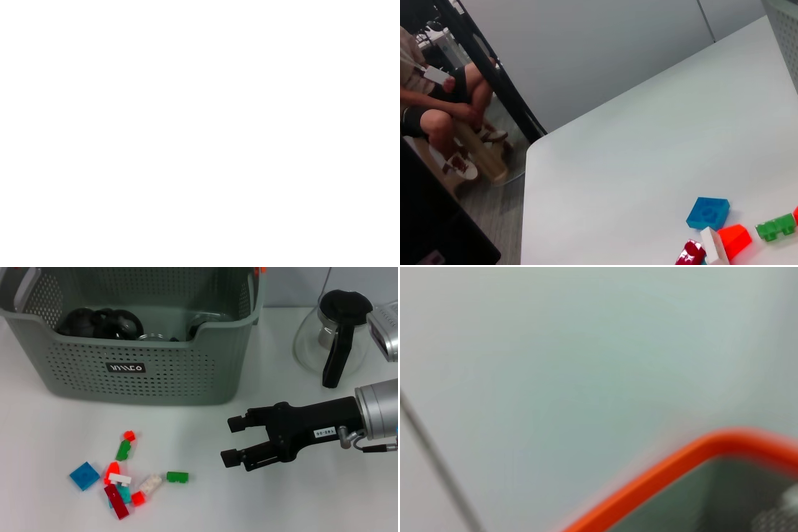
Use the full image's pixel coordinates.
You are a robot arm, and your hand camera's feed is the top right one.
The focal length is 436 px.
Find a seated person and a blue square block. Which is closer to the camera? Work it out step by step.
Seated person: pixel (440, 100), depth ≈ 211.4 cm
Blue square block: pixel (709, 213), depth ≈ 40.0 cm
Comparison: 40.0 < 211.4
Closer: blue square block
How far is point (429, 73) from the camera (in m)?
2.089
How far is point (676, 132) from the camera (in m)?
0.555
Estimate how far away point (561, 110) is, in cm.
86.6
